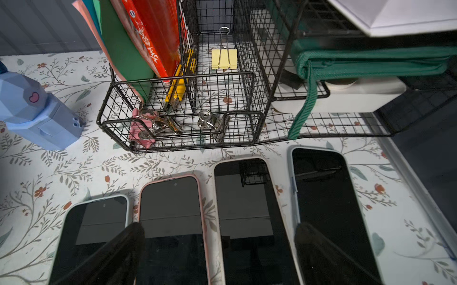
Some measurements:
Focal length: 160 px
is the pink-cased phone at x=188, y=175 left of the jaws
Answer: Yep
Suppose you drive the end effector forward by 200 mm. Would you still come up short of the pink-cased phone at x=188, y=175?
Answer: Nope
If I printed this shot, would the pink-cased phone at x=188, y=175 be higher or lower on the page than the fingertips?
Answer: Higher
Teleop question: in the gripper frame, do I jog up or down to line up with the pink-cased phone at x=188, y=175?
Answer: Down
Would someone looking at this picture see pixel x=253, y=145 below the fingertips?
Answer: Nope
